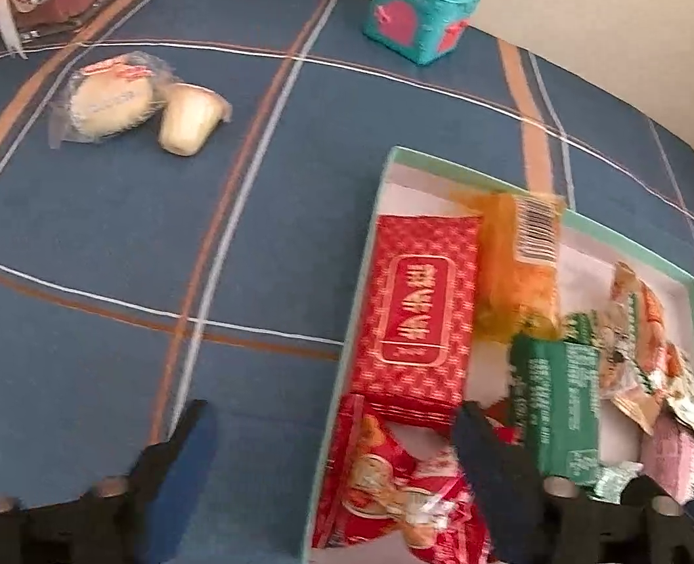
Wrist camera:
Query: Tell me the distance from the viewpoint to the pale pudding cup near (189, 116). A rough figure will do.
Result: 222 millimetres
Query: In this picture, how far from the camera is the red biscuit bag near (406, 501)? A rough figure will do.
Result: 136 millimetres
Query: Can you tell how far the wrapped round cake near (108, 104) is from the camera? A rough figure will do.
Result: 203 millimetres
